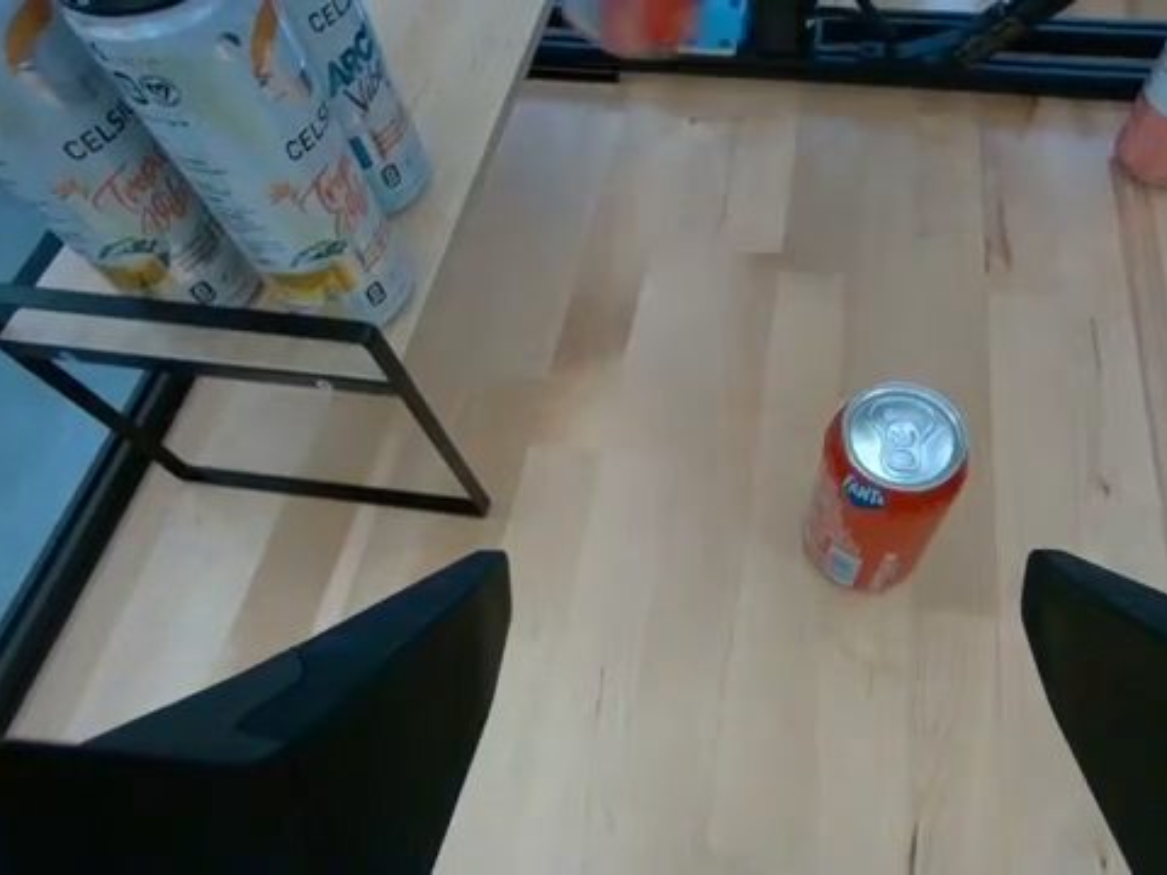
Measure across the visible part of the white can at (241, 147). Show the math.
Actual size ≈ 5.3 cm
Edges: (194, 183), (320, 91)
Size in the image = √((320 − 194)² + (183 − 91)²) = 156 px
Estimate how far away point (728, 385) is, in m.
0.505
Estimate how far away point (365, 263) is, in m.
0.322
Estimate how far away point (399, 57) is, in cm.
44.8
